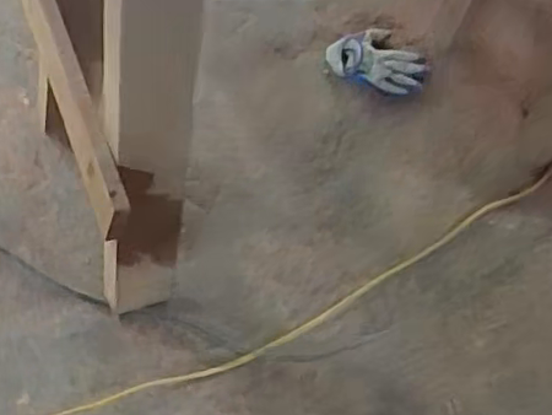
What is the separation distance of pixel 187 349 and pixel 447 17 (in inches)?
28.76

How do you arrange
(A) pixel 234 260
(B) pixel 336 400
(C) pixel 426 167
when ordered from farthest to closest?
1. (C) pixel 426 167
2. (A) pixel 234 260
3. (B) pixel 336 400

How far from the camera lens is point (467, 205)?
1.083 meters

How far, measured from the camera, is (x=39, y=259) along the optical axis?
900 mm

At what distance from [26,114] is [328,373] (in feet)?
1.935

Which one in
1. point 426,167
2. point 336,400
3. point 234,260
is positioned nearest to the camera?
point 336,400

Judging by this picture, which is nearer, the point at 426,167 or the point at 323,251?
the point at 323,251

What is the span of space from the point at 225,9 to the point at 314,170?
0.343 m

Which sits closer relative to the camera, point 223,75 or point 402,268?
point 402,268

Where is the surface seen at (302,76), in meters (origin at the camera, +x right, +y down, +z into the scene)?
(0.039, -0.212, 1.182)

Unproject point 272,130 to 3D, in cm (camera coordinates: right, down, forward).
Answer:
(-0.8, -11.9, 112.2)

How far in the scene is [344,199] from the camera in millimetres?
1065

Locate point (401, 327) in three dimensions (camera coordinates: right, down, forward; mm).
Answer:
(161, 158, 940)

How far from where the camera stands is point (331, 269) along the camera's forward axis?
986 mm

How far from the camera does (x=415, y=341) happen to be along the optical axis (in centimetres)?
93.0

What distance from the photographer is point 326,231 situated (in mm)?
1026

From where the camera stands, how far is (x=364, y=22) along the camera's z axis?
1297 mm

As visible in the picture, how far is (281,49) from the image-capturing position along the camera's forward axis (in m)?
1.211

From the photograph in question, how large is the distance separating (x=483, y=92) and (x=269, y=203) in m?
0.430

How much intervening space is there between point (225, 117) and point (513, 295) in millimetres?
495

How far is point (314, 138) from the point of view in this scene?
1.120 metres

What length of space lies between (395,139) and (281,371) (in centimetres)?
44.1

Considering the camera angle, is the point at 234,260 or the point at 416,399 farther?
the point at 234,260
